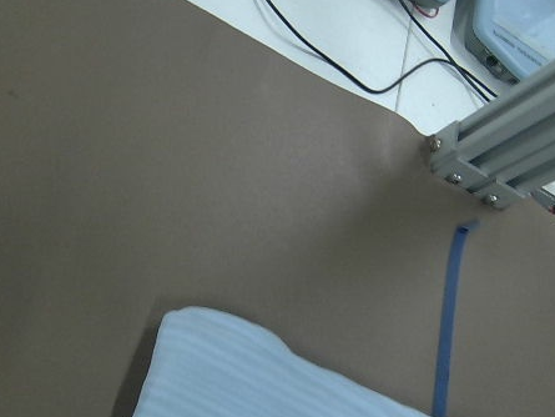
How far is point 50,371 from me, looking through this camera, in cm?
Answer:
About 23.7cm.
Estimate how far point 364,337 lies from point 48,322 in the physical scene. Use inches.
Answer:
About 6.7in.
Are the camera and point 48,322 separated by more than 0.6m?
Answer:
No.
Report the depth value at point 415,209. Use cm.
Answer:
About 38.4cm.
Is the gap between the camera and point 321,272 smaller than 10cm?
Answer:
No.
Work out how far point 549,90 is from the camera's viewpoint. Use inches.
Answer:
About 13.1in.
